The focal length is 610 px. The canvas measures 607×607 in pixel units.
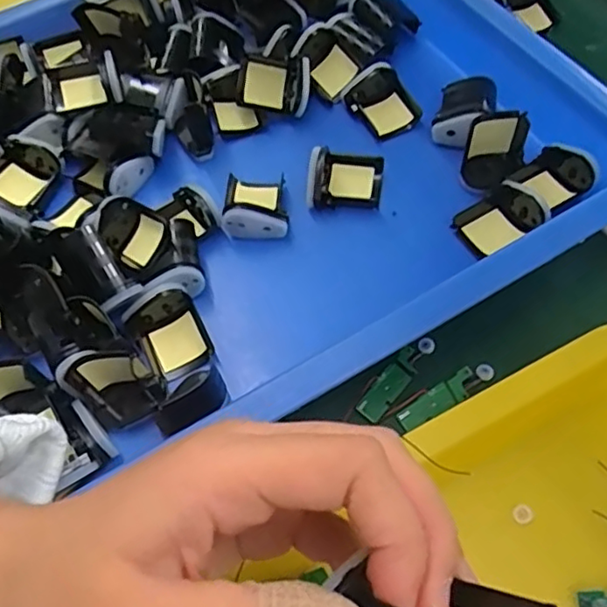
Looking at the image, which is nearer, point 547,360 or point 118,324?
point 547,360

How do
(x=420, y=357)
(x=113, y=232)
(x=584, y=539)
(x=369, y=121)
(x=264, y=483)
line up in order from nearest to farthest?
(x=264, y=483) → (x=584, y=539) → (x=420, y=357) → (x=113, y=232) → (x=369, y=121)

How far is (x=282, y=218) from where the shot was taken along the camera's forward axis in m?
0.34

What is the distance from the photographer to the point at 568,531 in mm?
261

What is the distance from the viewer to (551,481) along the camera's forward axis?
0.27m

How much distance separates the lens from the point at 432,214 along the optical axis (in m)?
0.35

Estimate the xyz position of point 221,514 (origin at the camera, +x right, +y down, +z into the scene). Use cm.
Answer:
(-1.9, 4.8, 14.0)

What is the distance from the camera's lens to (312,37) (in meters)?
0.39

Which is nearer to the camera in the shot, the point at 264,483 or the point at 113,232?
the point at 264,483

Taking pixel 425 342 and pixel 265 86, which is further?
pixel 265 86

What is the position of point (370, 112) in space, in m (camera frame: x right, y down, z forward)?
(0.042, -0.121, 0.387)

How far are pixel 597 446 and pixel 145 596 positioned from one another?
22.0 centimetres

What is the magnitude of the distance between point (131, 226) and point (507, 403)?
21.8 centimetres

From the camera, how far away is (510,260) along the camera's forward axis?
28.8 centimetres

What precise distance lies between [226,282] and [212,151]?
0.300 ft

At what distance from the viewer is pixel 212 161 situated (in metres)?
0.38

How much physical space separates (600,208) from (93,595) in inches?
10.91

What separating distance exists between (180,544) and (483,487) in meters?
0.17

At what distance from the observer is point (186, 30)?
1.327ft

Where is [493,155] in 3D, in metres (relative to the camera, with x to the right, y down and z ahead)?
(0.110, -0.086, 0.353)

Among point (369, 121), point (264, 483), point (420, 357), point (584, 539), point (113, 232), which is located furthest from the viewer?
point (369, 121)

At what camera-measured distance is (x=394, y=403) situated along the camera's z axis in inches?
11.79

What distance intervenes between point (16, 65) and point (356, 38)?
22.6 cm
